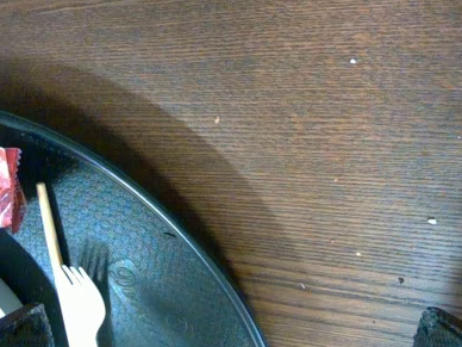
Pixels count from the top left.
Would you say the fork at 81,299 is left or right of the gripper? left
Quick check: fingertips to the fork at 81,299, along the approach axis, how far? approx. 125mm
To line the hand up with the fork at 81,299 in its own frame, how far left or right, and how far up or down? left 99mm, then down 102mm
